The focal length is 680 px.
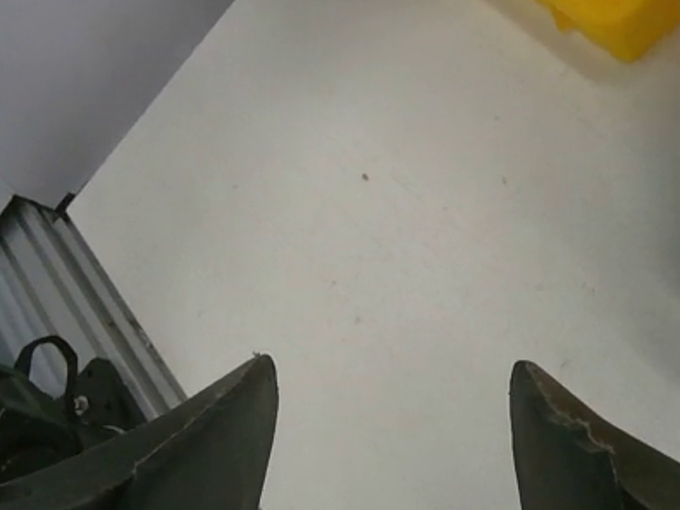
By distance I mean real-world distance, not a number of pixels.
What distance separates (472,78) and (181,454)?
418 millimetres

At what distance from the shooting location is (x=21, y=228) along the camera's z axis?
69.8cm

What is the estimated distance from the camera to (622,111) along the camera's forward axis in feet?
1.309

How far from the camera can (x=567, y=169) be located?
1.332ft

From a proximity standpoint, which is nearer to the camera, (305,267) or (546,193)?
(546,193)

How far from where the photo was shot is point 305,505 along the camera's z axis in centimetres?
42.4

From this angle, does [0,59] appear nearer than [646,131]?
No

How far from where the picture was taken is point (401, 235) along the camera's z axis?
0.455m

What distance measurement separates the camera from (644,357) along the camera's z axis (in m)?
0.343

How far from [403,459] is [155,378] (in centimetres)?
22.6

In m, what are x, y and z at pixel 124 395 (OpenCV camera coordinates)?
(-0.166, 0.109, 0.537)

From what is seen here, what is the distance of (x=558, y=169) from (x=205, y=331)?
28.4 centimetres

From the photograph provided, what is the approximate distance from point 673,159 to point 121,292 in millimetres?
440

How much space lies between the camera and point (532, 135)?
427 mm

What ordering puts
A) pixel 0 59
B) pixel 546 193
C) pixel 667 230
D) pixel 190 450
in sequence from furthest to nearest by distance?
1. pixel 0 59
2. pixel 546 193
3. pixel 667 230
4. pixel 190 450

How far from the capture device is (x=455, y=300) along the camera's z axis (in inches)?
16.39

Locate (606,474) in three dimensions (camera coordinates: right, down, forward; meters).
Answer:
(0.033, 0.027, 0.079)

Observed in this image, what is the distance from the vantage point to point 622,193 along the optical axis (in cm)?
38.2

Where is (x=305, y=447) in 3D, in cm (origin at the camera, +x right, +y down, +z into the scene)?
(-2.2, 12.5, 43.8)

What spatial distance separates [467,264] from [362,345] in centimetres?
8.7

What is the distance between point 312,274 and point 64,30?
339mm

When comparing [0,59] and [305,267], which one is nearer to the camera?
[305,267]

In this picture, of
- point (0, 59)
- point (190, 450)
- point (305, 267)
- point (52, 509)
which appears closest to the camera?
point (52, 509)
